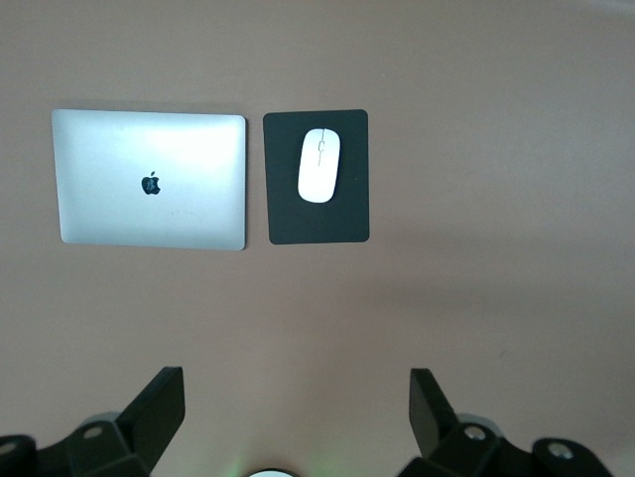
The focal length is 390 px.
Counting objects from the left edge of the photo, would the silver laptop be counted before the mouse?
=> yes
Would a person facing the camera need to reach to their right to get the silver laptop?
=> yes
From one position equally far from both, which of the mouse or the silver laptop would still fit entirely in the frame at a tighter zoom?
=> the mouse
